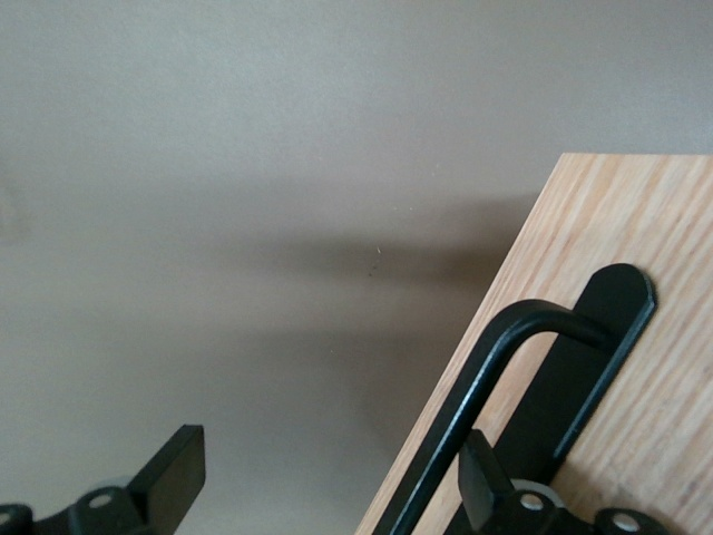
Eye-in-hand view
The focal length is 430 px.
Query: Where is the thin black bar handle relative to my fingertips, in my own frame (cm)?
Result: right by 6.1, up by 4.5, back by 2.9
